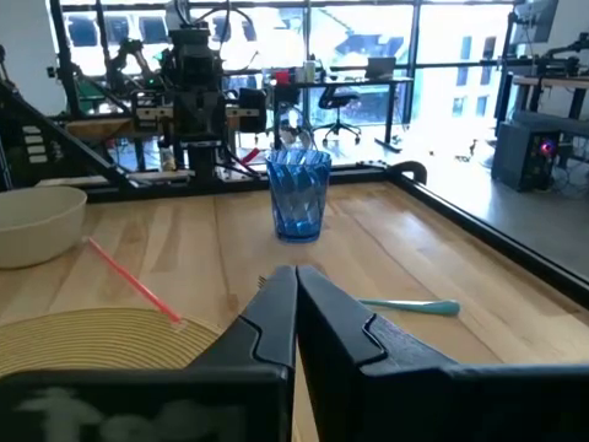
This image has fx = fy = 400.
(1) Reading this image like a line of Arabic text, which would you reach first, the cup or the blue handle?
Solution: The blue handle
(2) To line the blue handle up vertically with the cup in the picture, must the blue handle slide to the left?
Solution: Yes
